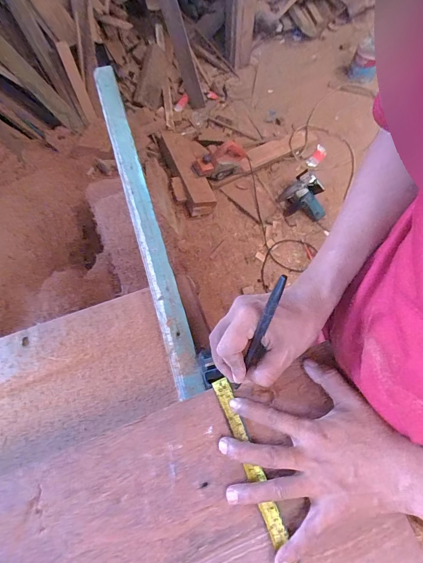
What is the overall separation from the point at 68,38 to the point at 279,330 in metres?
1.886

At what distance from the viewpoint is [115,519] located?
0.305 meters

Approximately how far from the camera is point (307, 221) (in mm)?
1730

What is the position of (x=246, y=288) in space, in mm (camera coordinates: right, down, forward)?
(161, 35, 1493)

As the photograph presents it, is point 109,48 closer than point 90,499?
No

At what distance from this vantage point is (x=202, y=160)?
1615 millimetres

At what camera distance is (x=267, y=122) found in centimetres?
218.0

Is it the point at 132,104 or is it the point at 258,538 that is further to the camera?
the point at 132,104

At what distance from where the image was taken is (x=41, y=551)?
0.296m

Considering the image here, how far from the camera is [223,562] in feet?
0.963

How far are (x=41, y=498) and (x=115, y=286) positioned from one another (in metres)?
0.452

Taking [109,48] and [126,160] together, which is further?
[109,48]

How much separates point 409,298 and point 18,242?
0.798 meters

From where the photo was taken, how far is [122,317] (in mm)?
493

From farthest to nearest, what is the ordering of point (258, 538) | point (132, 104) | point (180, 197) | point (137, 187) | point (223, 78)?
point (223, 78), point (132, 104), point (180, 197), point (137, 187), point (258, 538)

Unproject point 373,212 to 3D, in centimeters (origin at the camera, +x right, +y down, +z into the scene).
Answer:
(16.8, -7.1, 33.3)

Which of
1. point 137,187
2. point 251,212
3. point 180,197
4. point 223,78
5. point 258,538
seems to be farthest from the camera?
point 223,78

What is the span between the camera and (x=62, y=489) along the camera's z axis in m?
0.315

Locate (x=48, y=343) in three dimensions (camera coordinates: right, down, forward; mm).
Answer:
(-240, 91, 472)

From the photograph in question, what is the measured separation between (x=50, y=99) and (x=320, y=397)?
176.6 centimetres

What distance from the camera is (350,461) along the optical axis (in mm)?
292

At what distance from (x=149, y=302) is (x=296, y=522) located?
330 millimetres

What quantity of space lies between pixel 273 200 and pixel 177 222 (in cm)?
58.5
